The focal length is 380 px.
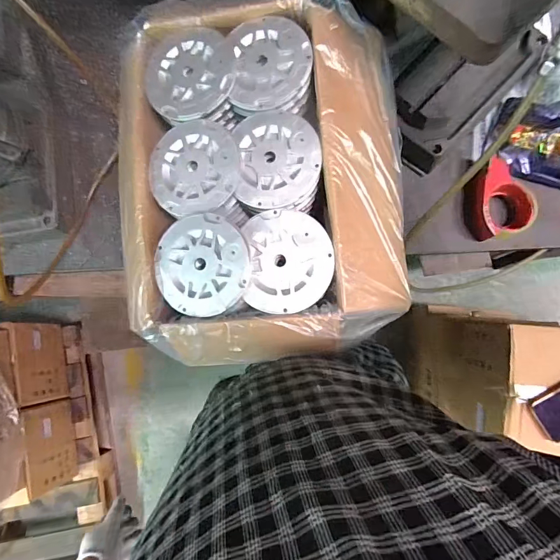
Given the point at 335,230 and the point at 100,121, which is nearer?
the point at 335,230

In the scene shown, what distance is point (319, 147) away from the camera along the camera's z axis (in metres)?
0.518

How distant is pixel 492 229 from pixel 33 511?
1.568 meters

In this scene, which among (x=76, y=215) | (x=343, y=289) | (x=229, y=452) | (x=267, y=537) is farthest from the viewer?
(x=76, y=215)

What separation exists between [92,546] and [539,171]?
0.927 meters

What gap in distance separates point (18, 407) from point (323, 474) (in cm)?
112.2

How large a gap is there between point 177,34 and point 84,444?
1.265m

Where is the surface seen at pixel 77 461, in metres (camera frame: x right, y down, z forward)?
(-0.658, 0.592, 1.252)

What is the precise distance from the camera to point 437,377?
3.044ft

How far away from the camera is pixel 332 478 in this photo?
244mm

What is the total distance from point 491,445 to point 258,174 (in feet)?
1.350

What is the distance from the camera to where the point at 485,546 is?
0.588ft

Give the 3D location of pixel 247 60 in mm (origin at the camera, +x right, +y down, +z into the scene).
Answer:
(-45, -308, 540)

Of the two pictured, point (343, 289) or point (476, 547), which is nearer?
point (476, 547)

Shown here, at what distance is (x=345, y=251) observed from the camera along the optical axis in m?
0.503

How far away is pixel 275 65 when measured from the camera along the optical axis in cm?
53.3

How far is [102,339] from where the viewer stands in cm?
140.0

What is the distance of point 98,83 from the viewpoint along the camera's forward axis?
78.9cm

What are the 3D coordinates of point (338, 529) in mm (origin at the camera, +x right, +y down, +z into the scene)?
(32, 134, 206)

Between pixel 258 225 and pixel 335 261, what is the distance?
0.365 ft

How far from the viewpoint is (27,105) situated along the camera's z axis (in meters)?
0.786

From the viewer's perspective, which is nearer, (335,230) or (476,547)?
(476,547)

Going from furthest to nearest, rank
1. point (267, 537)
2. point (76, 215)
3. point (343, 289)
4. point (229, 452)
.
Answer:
point (76, 215) → point (343, 289) → point (229, 452) → point (267, 537)
